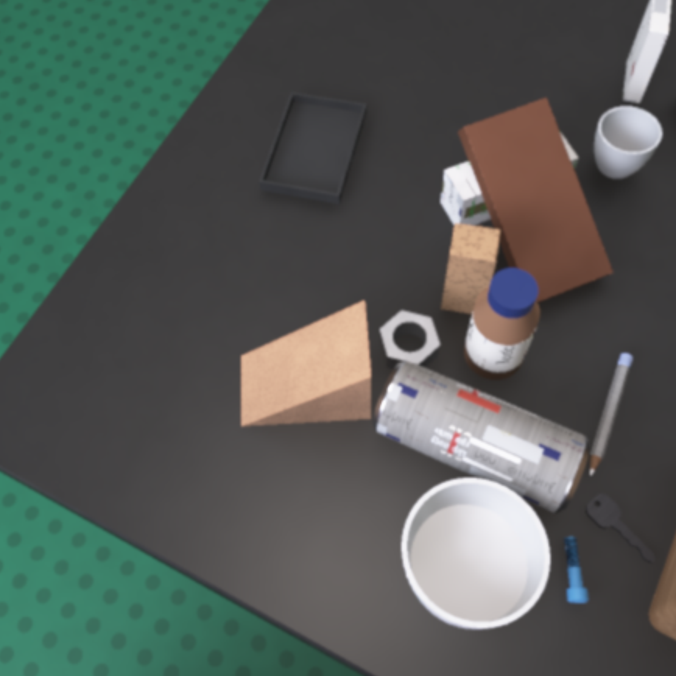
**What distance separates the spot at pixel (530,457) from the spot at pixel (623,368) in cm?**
12

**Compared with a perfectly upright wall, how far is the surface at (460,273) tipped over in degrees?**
0

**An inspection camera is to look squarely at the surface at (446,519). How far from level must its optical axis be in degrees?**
89

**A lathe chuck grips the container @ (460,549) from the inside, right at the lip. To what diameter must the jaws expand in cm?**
8

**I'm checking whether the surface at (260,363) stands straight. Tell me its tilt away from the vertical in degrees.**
51

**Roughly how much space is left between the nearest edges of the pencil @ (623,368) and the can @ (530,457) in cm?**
1

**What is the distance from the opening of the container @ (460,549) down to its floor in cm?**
4

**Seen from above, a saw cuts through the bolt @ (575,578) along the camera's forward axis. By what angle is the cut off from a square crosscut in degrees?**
90

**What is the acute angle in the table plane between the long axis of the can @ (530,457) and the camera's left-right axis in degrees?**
26

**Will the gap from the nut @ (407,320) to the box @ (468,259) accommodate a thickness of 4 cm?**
nope

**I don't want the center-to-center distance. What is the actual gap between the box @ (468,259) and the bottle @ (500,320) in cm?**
1

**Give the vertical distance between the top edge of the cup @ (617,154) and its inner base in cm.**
4

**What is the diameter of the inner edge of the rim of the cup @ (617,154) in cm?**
4

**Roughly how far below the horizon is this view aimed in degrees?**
64

